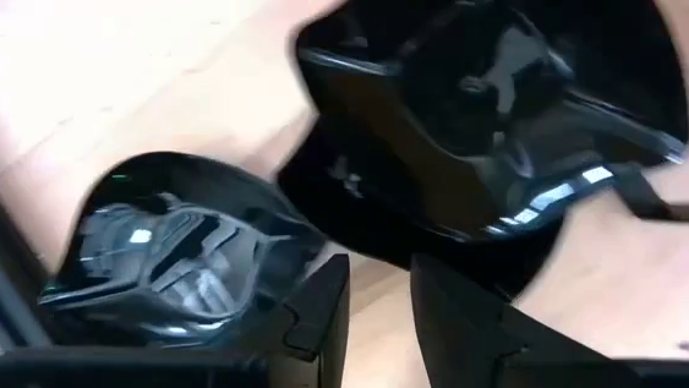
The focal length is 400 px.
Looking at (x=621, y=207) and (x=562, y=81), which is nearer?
(x=562, y=81)

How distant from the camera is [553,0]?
0.113m

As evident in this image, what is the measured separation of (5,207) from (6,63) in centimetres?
6.4

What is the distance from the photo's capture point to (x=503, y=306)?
0.075m

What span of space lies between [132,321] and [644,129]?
17.1cm

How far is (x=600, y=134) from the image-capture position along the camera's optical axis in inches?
4.30

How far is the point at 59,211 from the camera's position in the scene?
0.167 m

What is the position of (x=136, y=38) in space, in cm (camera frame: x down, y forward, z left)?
(-6.7, 16.7, 8.9)

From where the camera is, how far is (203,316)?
0.138 meters

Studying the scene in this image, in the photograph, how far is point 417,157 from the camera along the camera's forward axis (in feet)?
0.383

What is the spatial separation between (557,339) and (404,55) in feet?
0.278

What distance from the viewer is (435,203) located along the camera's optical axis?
116 mm

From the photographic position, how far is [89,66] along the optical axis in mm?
168

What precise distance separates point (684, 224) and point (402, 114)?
0.126 m

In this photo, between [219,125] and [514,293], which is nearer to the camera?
[514,293]

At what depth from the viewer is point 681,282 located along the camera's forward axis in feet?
0.511

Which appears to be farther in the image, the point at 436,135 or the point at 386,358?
the point at 386,358

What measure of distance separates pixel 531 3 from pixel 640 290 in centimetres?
11.9

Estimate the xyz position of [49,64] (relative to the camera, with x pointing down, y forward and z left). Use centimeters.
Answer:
(-5.7, 16.8, 12.9)

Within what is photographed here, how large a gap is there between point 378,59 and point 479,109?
0.032 m

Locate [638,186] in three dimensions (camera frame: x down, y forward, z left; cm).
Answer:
(-0.3, 15.7, -11.4)
